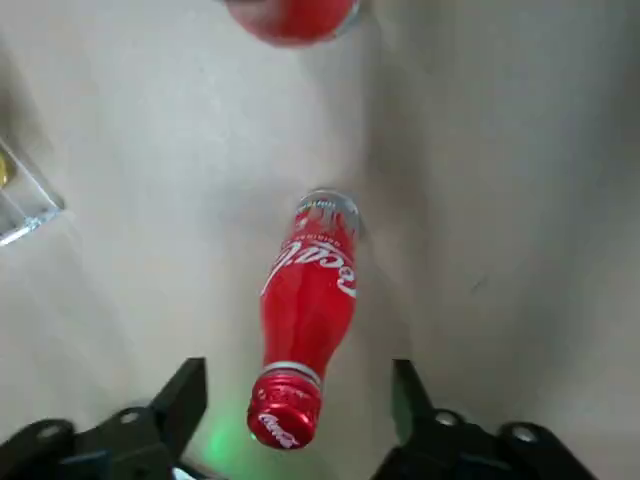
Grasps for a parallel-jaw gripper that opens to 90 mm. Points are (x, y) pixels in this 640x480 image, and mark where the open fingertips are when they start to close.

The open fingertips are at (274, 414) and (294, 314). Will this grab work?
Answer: Yes

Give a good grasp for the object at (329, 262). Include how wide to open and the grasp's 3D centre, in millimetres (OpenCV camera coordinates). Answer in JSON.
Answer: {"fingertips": [[246, 354], [342, 365]], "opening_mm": 42, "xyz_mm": [-12, 49, 167]}

